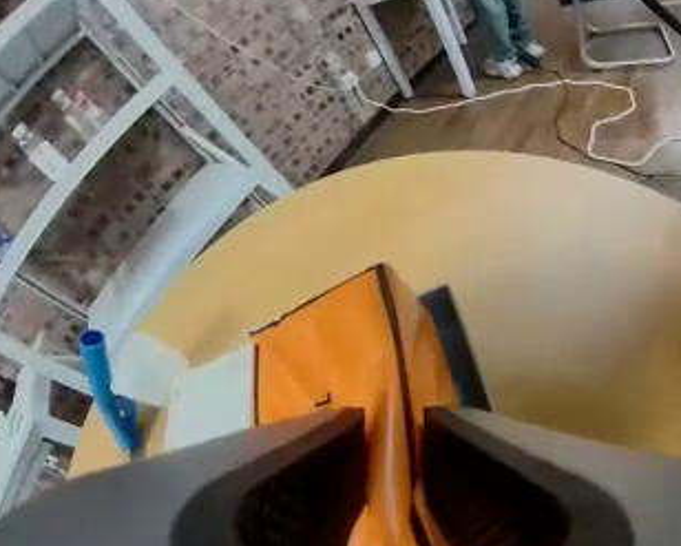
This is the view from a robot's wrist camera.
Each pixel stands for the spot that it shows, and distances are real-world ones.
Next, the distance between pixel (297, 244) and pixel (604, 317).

roughly 14.3 in

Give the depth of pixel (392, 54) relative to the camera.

roughly 76.5 in

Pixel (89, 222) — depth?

roughly 53.1 in

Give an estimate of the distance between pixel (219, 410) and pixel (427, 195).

roughly 11.7 in

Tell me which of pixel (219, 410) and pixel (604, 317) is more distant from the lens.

pixel (219, 410)

